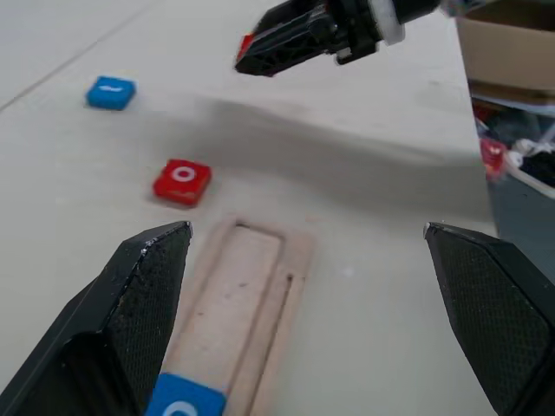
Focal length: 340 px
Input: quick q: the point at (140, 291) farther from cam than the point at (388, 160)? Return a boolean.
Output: False
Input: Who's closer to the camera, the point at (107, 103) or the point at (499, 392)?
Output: I'd say the point at (499, 392).
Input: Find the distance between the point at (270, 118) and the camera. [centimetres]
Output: I'd estimate 28.7 cm.
